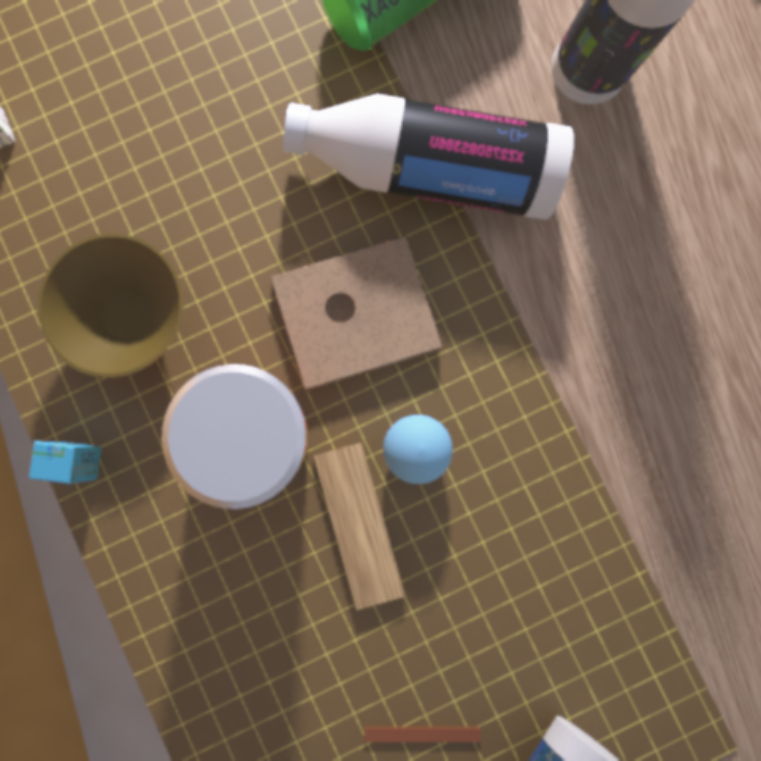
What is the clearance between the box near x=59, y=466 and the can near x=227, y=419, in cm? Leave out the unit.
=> 6.1
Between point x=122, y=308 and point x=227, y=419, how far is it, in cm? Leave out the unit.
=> 15.7
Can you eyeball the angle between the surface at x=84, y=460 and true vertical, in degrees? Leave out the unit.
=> 0
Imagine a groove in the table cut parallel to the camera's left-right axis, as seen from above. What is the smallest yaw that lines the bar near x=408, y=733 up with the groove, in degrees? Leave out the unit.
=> 1
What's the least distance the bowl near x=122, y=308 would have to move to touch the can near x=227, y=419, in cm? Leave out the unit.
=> 3.5
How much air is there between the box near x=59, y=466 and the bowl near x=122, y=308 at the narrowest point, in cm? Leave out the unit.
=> 4.3
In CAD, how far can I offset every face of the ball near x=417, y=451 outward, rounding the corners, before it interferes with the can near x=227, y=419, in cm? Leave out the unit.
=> 4.8
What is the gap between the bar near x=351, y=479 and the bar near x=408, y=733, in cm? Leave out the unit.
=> 7.4
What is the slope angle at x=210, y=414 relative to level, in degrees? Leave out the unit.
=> 0
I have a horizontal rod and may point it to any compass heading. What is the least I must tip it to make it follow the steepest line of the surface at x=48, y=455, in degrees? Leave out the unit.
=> 0
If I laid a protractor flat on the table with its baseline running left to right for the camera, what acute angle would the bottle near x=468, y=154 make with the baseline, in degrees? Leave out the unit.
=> 10
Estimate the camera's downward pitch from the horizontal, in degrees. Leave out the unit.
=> 83
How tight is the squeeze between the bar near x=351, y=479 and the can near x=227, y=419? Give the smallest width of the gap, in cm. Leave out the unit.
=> 0.5
